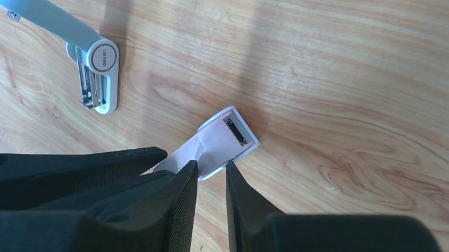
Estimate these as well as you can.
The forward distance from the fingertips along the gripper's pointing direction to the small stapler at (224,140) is 1.2 cm.
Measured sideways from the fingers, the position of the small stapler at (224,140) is 0.7 cm right.
